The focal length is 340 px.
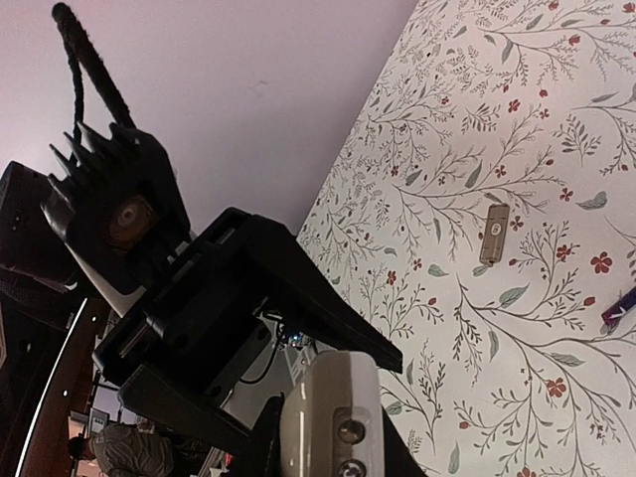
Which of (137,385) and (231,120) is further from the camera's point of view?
(231,120)

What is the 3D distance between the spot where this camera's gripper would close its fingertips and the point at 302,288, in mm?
52

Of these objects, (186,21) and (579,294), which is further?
(186,21)

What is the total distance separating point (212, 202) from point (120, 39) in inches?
16.11

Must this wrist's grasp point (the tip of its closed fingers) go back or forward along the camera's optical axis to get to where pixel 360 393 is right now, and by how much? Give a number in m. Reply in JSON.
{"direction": "back", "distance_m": 0.031}

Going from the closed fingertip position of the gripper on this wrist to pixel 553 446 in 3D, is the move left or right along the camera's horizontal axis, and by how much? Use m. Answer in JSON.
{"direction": "right", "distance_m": 0.165}

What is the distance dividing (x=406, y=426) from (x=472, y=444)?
8.4 centimetres

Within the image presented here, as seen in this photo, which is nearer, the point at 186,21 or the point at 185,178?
the point at 186,21

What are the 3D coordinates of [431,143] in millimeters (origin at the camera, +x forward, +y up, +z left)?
(421, 124, -148)

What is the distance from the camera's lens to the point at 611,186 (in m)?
0.191

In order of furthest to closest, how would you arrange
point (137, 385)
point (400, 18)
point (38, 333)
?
point (38, 333) → point (400, 18) → point (137, 385)

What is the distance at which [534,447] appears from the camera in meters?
0.182

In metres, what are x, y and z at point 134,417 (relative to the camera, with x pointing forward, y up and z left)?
(2.898, -1.925, 1.974)

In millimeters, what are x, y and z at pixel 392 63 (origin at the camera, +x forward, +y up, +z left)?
(605, 346, -144)

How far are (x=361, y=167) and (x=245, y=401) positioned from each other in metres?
0.577

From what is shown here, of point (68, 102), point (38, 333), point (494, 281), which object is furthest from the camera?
point (38, 333)

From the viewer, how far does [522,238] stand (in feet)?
0.855

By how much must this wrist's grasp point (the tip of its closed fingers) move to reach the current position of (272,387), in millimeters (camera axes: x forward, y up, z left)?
(519, -238, 93)

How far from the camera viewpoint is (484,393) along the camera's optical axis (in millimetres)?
242

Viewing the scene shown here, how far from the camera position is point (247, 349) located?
6.49 inches

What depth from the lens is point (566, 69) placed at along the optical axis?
245mm

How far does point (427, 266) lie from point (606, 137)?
0.749ft

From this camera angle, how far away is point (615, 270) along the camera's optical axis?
175mm

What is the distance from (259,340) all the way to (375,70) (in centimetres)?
67.7

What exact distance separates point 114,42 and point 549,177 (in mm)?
747

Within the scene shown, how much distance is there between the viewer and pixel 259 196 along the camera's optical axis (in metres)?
0.741

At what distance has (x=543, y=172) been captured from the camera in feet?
0.841
